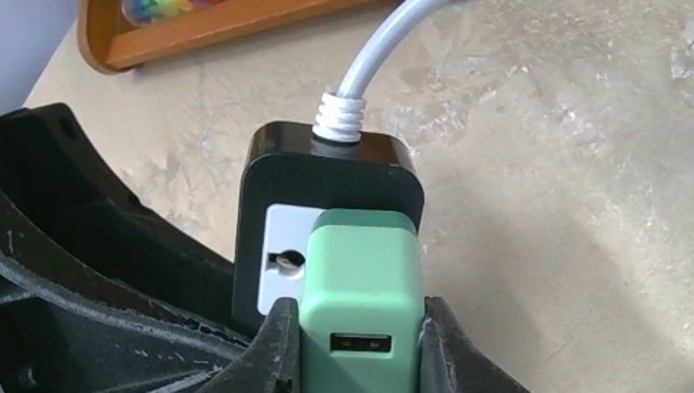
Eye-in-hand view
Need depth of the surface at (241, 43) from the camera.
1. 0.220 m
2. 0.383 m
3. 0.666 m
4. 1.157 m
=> 2
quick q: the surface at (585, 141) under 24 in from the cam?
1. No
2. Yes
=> 2
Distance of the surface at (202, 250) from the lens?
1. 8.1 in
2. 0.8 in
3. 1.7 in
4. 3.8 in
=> 1
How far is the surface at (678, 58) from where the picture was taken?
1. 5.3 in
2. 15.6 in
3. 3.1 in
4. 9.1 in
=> 4
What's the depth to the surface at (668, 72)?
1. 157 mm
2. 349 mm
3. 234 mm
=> 3
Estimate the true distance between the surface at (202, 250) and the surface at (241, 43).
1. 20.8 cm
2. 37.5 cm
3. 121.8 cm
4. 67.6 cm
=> 1
